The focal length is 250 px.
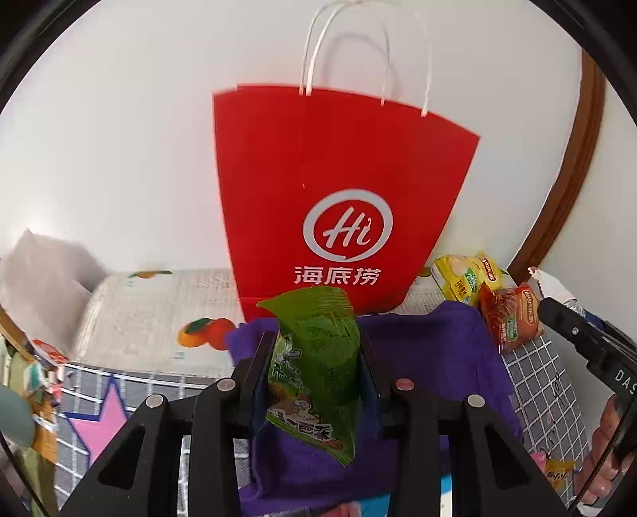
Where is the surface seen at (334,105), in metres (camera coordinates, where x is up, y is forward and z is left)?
(0.116, 0.138, -0.014)

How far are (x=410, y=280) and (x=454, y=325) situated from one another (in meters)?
0.108

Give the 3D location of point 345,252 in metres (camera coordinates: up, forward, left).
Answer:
(0.023, 0.240, -0.031)

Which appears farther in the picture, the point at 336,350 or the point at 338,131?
the point at 338,131

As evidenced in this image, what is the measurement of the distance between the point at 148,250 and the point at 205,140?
202 millimetres

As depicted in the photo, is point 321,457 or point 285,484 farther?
point 321,457

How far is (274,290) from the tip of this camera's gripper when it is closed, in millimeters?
152

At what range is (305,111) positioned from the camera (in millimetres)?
138

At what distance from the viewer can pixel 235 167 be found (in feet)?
0.532

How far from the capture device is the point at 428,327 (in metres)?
0.305

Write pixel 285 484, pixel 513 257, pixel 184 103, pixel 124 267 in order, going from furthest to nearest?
1. pixel 513 257
2. pixel 124 267
3. pixel 184 103
4. pixel 285 484

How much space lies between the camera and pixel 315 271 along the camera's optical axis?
0.843 feet

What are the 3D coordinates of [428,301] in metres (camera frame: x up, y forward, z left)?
(-0.043, 0.377, -0.191)

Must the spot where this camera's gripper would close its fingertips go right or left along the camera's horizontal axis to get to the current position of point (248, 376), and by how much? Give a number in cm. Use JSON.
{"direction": "left", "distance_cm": 2.3}

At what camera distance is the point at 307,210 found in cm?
19.9

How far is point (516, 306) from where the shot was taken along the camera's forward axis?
299 mm

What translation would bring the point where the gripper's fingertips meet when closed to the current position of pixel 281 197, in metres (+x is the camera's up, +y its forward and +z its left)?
(0.098, 0.056, 0.026)

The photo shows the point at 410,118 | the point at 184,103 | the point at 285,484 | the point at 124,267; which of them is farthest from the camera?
the point at 124,267

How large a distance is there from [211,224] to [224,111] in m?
0.212

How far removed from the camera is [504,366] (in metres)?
0.251

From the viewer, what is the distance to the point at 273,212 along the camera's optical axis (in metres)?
0.197

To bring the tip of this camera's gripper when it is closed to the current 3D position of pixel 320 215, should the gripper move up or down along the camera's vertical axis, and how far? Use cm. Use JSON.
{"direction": "up", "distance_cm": 8.6}

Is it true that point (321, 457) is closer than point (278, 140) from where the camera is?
No

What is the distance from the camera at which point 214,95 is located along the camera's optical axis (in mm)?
120

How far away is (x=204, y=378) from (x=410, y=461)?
0.867 feet

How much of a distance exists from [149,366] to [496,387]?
455 millimetres

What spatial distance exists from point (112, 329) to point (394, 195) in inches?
15.64
